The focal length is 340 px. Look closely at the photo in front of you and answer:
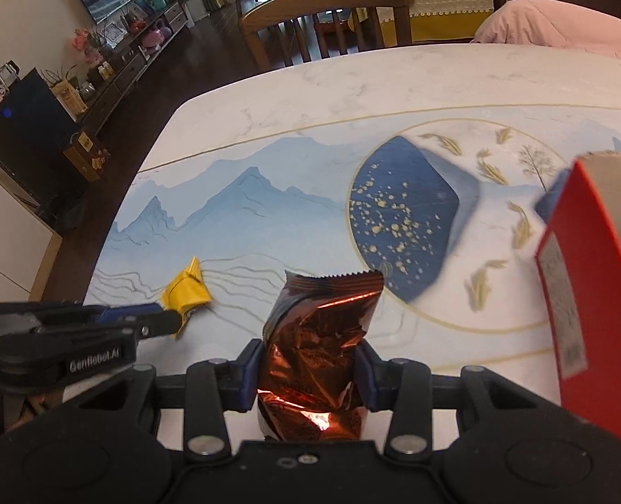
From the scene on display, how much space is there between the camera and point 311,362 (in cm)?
11.8

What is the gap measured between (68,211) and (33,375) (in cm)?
219.8

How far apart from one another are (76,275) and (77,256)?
0.445ft

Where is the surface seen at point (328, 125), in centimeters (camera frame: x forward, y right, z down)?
(38.9, 2.1, -15.1)

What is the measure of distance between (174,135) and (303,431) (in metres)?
0.486

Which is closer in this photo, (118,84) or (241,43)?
(118,84)

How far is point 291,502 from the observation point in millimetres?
42

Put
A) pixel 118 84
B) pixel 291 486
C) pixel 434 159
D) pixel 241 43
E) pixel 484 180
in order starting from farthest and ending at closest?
pixel 241 43
pixel 118 84
pixel 434 159
pixel 484 180
pixel 291 486

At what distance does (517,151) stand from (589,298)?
0.208m

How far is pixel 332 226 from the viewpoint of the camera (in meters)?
0.307

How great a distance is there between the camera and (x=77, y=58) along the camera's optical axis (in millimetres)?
2072

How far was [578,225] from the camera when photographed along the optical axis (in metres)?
0.161

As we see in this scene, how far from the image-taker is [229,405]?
94mm

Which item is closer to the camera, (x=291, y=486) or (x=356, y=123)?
(x=291, y=486)

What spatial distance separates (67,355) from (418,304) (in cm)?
23.1

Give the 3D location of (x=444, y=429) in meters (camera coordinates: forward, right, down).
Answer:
(0.186, 0.085, 0.112)

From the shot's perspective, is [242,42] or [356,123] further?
[242,42]

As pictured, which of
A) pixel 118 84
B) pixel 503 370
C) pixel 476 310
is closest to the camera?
pixel 503 370

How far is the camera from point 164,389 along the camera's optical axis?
0.085 metres

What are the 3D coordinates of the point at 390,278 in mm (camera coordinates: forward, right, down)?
(266, 63, 21)

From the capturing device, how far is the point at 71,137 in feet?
5.696

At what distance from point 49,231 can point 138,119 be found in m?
1.115

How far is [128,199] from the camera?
0.422 metres
